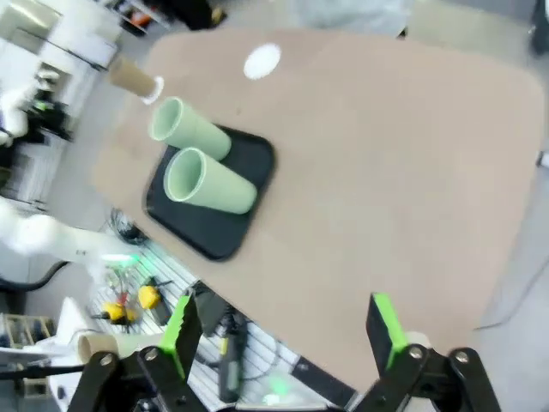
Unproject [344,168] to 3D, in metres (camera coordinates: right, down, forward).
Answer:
(0.116, -0.079, 0.513)

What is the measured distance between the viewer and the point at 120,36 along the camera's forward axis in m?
3.343

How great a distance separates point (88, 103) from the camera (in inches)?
130.27

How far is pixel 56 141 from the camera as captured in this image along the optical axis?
326.7 centimetres

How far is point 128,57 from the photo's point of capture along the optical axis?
299.6 cm

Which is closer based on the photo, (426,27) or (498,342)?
(498,342)

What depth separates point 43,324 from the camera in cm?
264.4

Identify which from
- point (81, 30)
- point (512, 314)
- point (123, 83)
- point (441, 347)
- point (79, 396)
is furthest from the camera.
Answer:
point (81, 30)

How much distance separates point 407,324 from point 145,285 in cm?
76.5

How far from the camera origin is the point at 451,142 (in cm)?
42.8

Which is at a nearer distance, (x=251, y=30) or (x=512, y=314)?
(x=251, y=30)

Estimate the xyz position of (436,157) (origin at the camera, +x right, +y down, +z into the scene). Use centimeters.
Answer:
(25.1, -9.0, 43.8)

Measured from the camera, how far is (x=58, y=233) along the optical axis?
29.09 inches

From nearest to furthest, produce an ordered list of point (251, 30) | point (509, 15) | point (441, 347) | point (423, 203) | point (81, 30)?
point (441, 347) < point (423, 203) < point (251, 30) < point (509, 15) < point (81, 30)

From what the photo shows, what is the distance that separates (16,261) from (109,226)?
12.107 ft

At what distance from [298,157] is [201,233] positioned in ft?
0.846

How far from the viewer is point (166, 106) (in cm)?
54.9

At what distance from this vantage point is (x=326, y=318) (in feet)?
1.558

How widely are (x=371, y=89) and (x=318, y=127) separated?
0.400ft

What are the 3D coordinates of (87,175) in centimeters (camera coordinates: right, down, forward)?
(-197.6, -41.5, 282.2)

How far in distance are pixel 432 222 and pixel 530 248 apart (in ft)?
3.327

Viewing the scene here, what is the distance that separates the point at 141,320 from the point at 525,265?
1483mm
